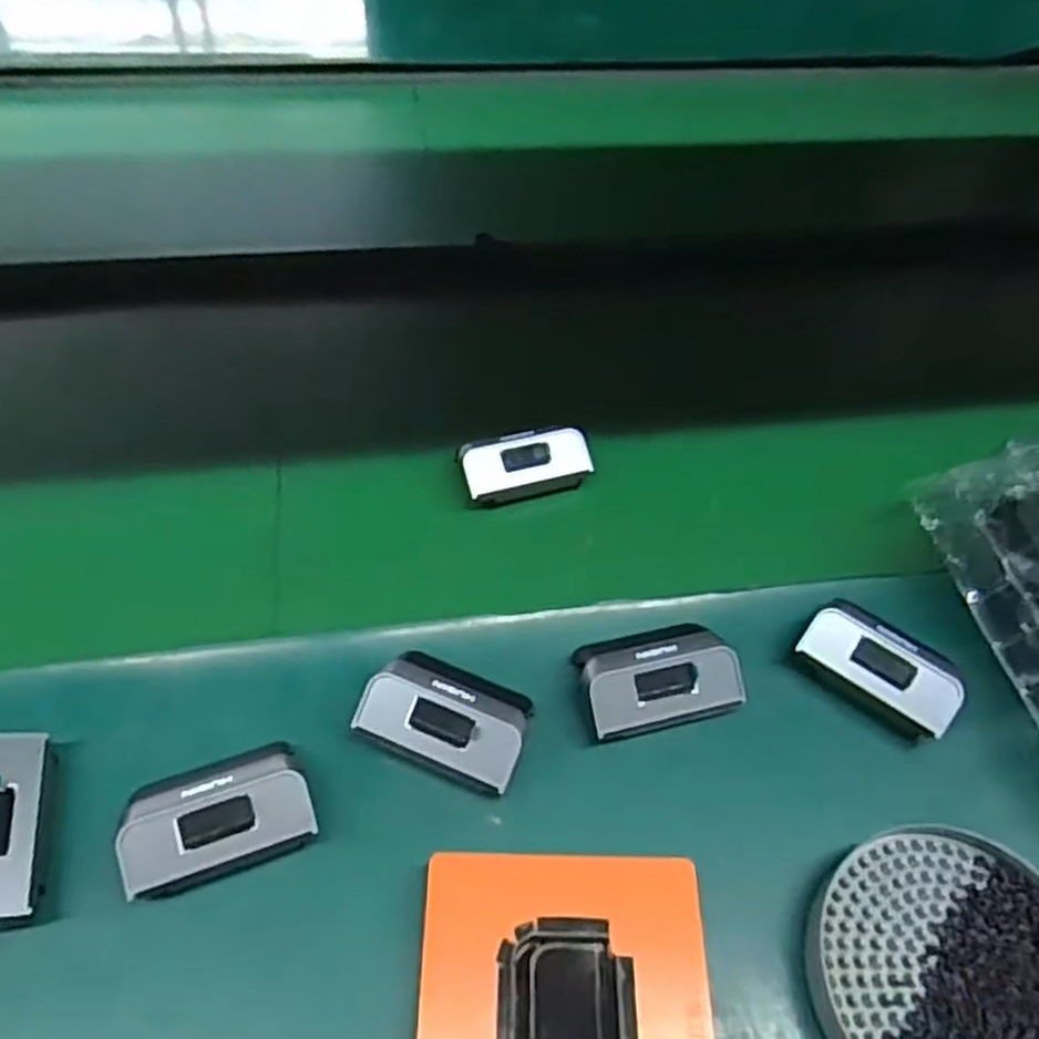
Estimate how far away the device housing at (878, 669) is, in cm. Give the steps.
Edges: (809, 620), (956, 715)
True span ≈ 8.8 cm
Span in pixels = √((956 - 809)² + (715 - 620)²) = 175 px
Focal length ≈ 820 px
Distance = focal length · true span / span in pixels = 820 · 8.8 / 175 = 41.2 cm
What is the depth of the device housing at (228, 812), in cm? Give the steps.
Edges: (114, 854), (309, 789)
True span ≈ 8.7 cm
Span in pixels = √((309 - 114)² + (854 - 789)²) = 206 px
Distance = focal length · true span / span in pixels = 820 · 8.7 / 206 = 34.6 cm
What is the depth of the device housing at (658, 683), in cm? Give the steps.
Edges: (585, 696), (738, 658)
True span ≈ 7.6 cm
Span in pixels = √((738 - 585)² + (696 - 658)²) = 158 px
Distance = focal length · true span / span in pixels = 820 · 7.6 / 158 = 39.4 cm
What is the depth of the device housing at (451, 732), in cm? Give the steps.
Edges: (366, 683), (522, 751)
True span ≈ 7.7 cm
Span in pixels = √((522 - 366)² + (751 - 683)²) = 170 px
Distance = focal length · true span / span in pixels = 820 · 7.7 / 170 = 37.1 cm
